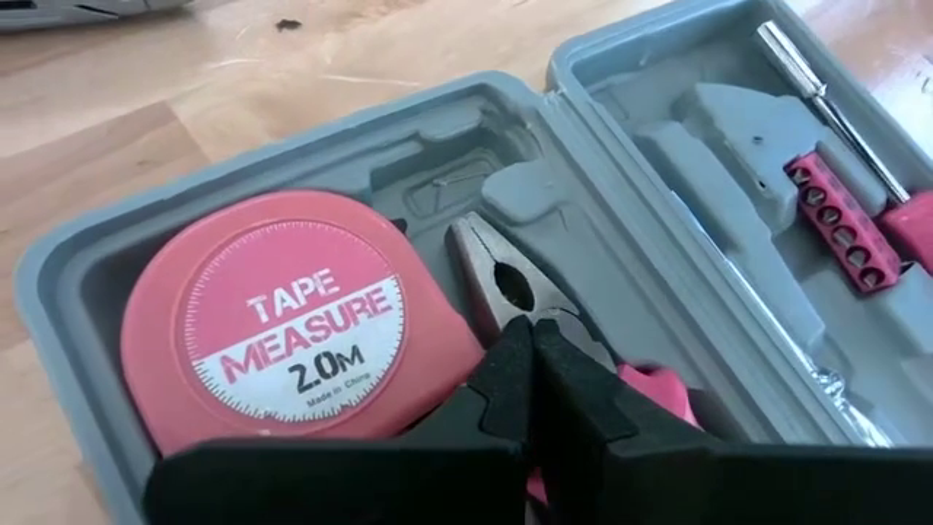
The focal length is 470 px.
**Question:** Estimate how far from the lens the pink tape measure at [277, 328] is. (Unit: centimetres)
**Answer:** 8.5 centimetres

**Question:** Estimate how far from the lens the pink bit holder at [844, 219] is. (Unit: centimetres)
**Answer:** 15.0 centimetres

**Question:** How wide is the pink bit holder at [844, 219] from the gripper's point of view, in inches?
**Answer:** 0.6 inches

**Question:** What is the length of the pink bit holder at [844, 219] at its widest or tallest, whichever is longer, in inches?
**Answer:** 2.0 inches

